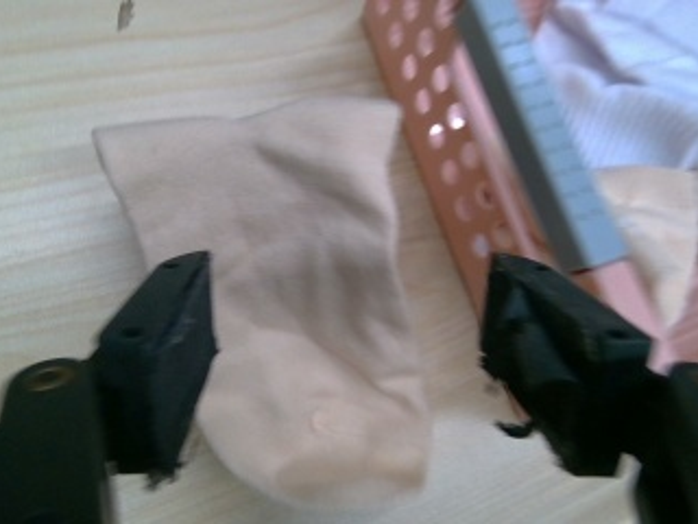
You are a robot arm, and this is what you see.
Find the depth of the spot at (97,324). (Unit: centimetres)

15.8 centimetres

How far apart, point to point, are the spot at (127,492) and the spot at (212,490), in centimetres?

2.8 centimetres

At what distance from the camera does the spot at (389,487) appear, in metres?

0.171 metres

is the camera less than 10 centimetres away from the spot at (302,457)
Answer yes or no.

no

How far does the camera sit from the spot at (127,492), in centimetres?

15.0 centimetres

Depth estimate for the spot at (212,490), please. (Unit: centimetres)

15.8 centimetres

